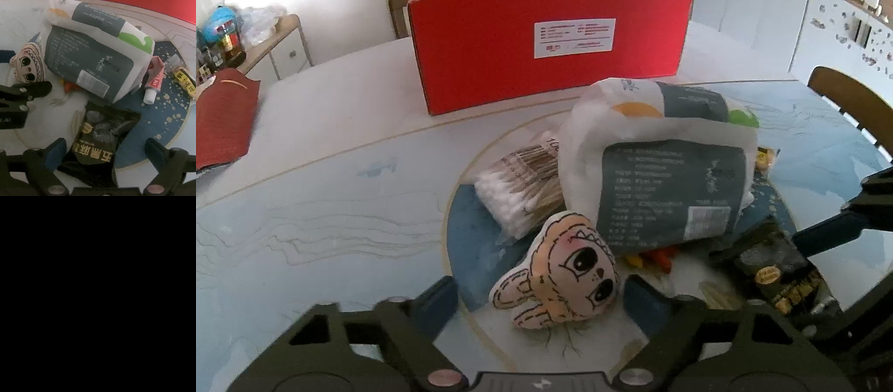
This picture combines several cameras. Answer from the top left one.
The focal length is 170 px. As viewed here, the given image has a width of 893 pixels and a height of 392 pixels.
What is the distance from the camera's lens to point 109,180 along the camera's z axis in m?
0.117

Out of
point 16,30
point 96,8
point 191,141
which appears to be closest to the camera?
point 96,8

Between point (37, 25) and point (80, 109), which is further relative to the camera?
point (37, 25)

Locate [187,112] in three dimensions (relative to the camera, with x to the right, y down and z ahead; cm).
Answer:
(10.2, 1.6, 17.2)

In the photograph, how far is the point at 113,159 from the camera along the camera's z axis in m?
0.120

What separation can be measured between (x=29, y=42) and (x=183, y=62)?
9.14 inches

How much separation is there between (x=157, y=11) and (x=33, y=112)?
261mm

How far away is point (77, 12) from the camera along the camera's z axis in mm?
131

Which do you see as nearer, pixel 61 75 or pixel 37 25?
pixel 61 75

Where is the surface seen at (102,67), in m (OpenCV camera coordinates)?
(0.004, -0.028, 0.153)

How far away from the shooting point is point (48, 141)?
16.4cm

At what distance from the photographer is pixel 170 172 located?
0.216 ft

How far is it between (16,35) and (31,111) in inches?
6.05

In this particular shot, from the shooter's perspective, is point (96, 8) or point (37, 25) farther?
point (37, 25)

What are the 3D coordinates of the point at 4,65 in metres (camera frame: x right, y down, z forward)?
(-0.139, -0.049, 0.218)

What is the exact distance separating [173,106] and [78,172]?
0.411ft

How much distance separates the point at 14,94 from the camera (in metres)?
0.130

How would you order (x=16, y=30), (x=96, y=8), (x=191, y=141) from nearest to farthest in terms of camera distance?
(x=96, y=8)
(x=191, y=141)
(x=16, y=30)

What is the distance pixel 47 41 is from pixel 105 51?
64mm

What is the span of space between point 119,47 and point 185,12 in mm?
196

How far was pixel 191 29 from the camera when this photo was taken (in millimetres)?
242

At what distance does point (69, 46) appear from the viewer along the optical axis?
0.159 metres

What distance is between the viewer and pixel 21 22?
26.8cm
